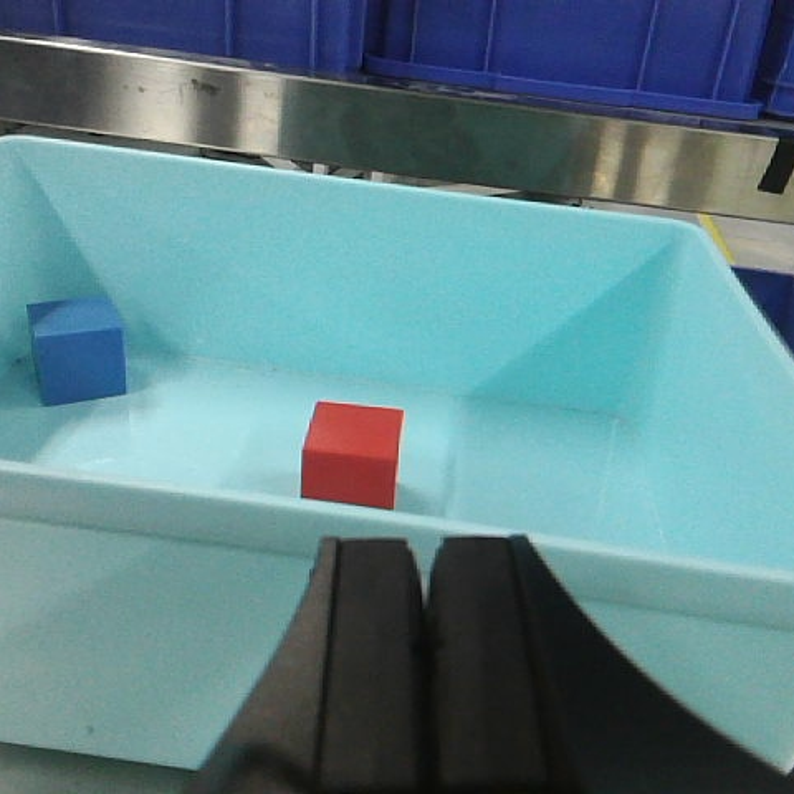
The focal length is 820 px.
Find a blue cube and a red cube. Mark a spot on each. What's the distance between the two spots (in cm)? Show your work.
Blue cube: at (78, 331), depth: about 35.6 cm
Red cube: at (349, 462), depth: about 29.5 cm
Offset across the image: about 13.2 cm
Depth offset = 35.6 - 29.5 = 6.1 cm
Total distance = sqrt(offset across the image^2 + depth offset^2) = sqrt(13.2^2 + 6.1^2) = 14.5 cm
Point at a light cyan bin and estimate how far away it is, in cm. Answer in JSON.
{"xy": [103, 558], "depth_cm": 18.2}
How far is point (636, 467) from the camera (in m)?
0.371
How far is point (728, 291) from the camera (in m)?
0.303
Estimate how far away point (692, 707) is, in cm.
20.2
